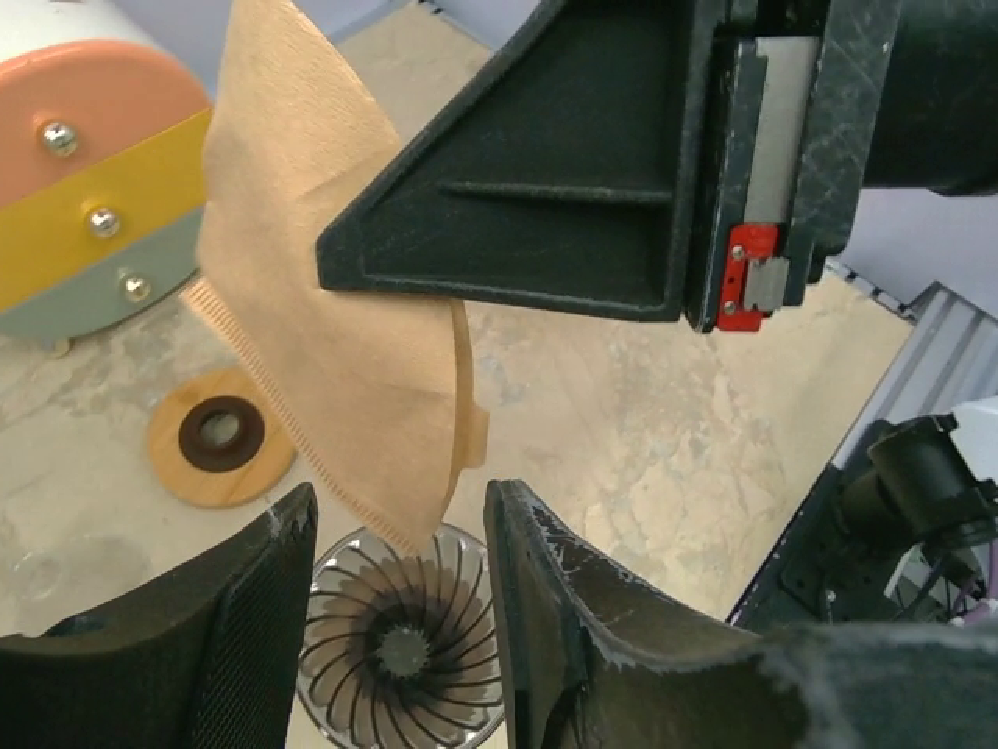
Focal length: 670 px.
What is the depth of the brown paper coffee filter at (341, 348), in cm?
17.1
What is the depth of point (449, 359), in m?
0.16
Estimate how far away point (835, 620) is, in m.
0.51
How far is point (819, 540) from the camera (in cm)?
54.4
